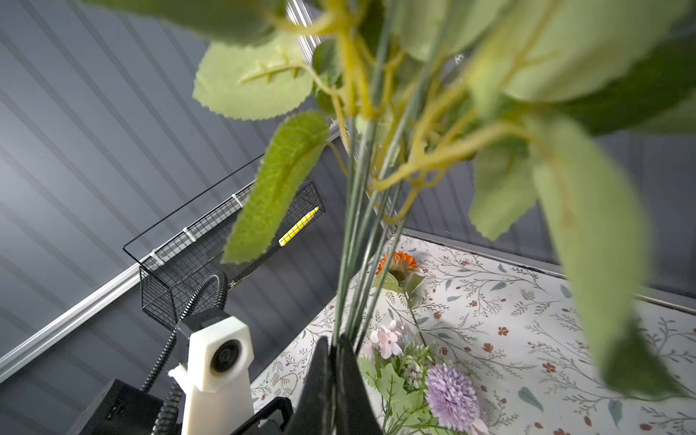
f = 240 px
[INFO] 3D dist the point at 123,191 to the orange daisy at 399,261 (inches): 25
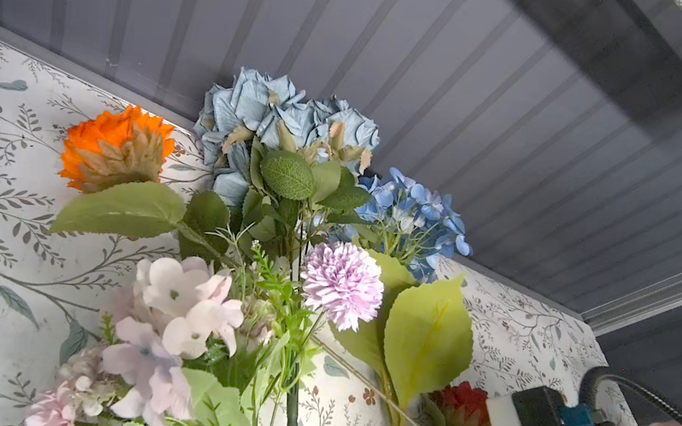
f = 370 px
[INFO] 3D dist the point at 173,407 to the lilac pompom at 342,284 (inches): 5
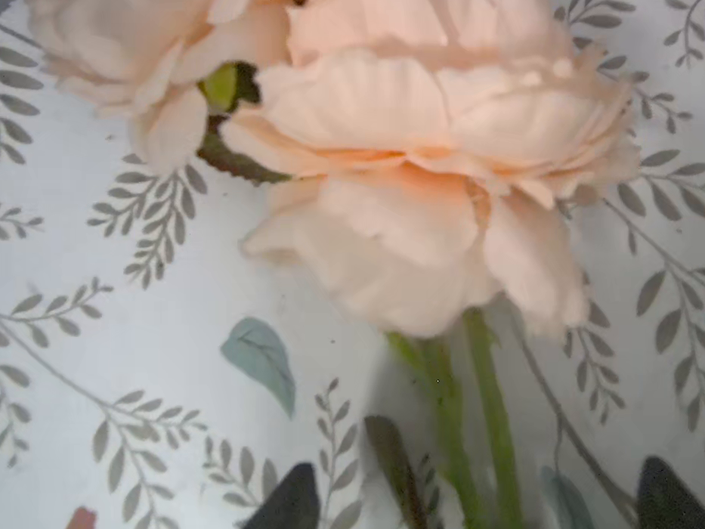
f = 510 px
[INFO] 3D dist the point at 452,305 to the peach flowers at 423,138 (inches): 1
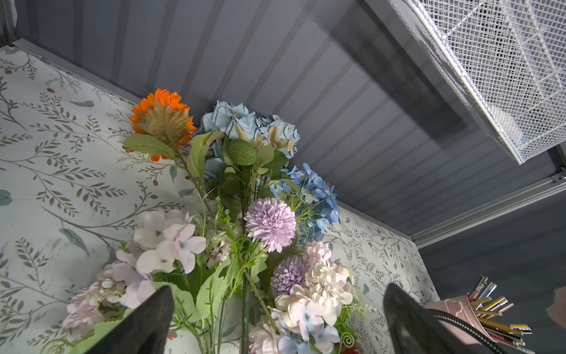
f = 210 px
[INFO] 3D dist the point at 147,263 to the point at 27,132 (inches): 10
